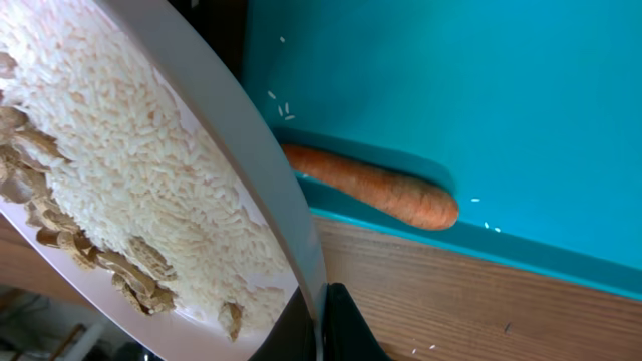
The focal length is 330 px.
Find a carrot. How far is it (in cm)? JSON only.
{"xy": [399, 195], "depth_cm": 19.6}
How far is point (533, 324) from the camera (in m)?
0.276
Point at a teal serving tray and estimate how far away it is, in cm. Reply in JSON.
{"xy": [475, 94], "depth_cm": 18.2}
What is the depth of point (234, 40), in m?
0.182
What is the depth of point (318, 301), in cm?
7.6
